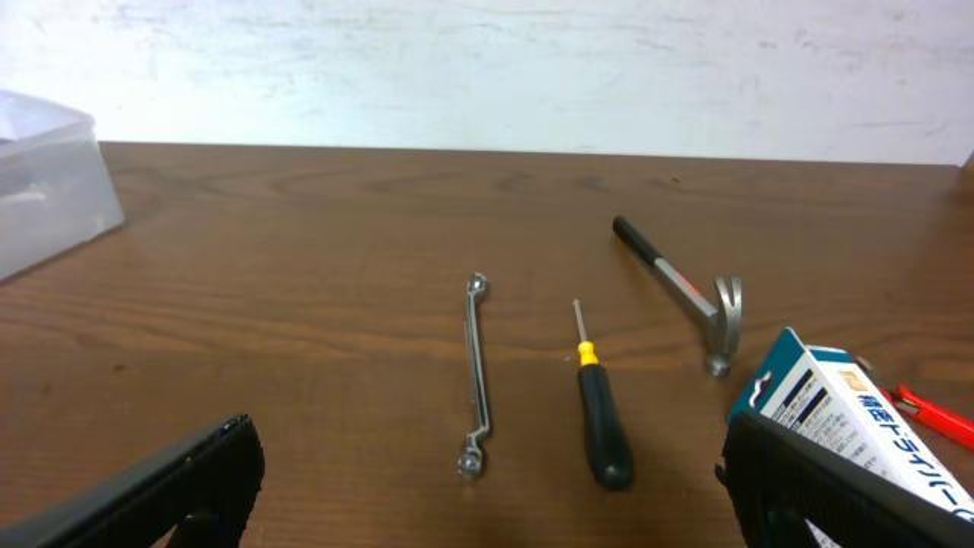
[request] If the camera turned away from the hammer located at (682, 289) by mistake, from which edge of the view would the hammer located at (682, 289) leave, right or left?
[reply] Right
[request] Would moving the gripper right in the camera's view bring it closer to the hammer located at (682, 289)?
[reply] Yes
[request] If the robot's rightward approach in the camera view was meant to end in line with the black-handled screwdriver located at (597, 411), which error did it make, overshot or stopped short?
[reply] Stopped short
